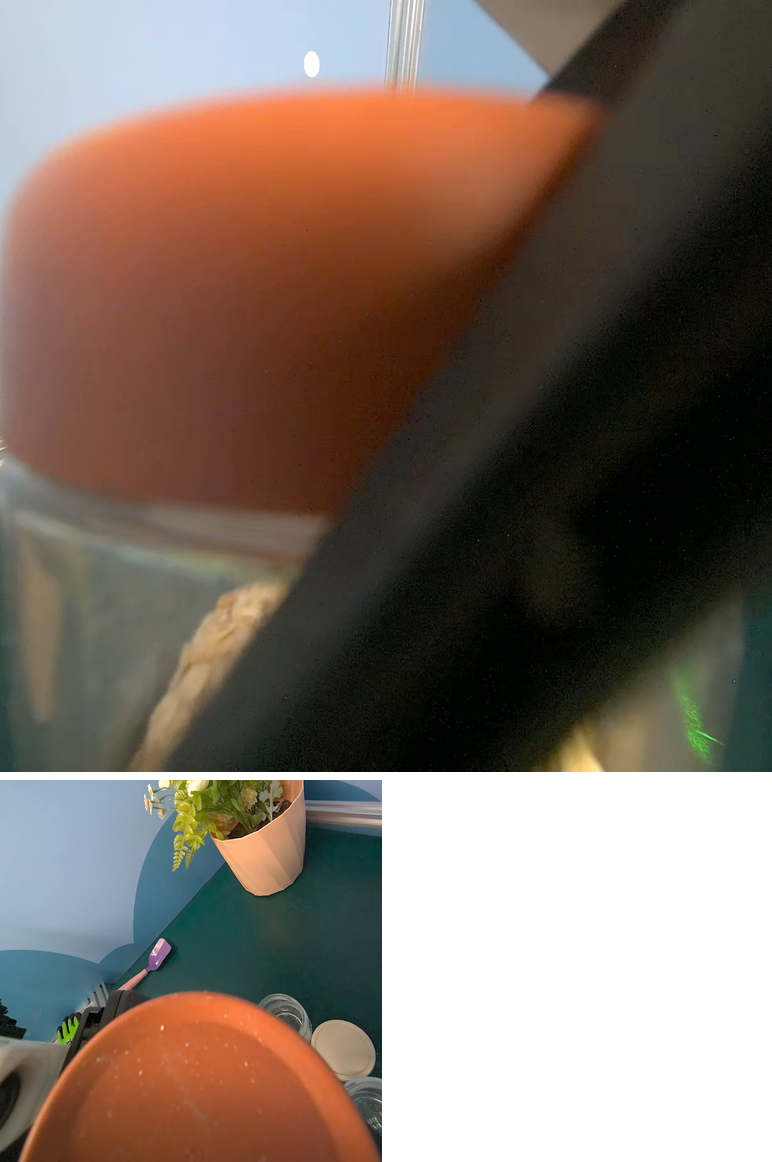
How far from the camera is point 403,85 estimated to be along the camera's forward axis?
2.151 feet

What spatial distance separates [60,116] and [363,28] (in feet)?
1.30

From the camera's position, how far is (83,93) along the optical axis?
38.8cm

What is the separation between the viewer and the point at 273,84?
0.53 metres

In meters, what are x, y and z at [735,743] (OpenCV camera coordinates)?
(0.274, 0.264, 0.353)

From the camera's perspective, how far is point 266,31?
500mm

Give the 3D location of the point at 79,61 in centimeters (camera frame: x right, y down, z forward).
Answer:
(-27.6, -27.1, 37.9)

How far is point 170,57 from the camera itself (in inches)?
17.09

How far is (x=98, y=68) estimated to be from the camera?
0.39 metres

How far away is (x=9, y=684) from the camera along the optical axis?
0.965 ft

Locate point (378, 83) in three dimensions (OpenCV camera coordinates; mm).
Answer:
(-17, -399, 644)

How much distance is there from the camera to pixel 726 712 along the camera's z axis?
1.213 ft

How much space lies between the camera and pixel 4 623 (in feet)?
1.08
